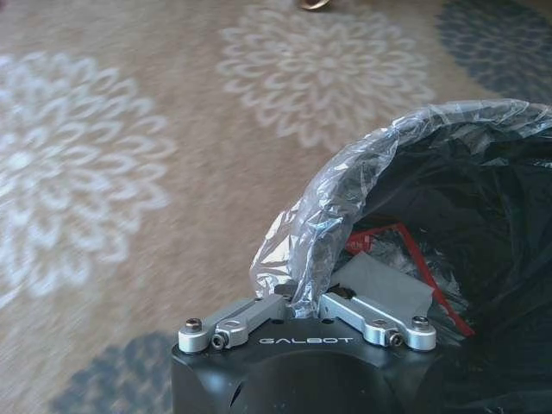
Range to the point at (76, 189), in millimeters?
About 515 millimeters.
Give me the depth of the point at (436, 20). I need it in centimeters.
About 81.8 centimeters.
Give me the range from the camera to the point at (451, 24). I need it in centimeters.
About 82.1 centimeters.
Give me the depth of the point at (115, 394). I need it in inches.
About 16.4 inches.
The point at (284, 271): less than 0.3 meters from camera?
Yep.
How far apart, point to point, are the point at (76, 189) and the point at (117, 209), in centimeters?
About 7.2 centimeters.
